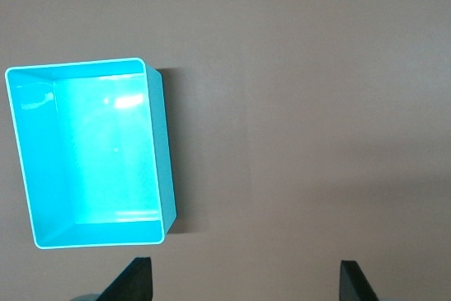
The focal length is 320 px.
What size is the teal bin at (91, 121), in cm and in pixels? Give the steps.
True size ≈ 32.5 cm
Opposite edges: (81, 62), (101, 245)
Apparent size = √((101 - 81)² + (245 - 62)²) = 184 px
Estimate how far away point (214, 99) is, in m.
0.623
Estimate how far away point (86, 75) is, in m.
0.608
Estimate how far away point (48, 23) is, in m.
0.611
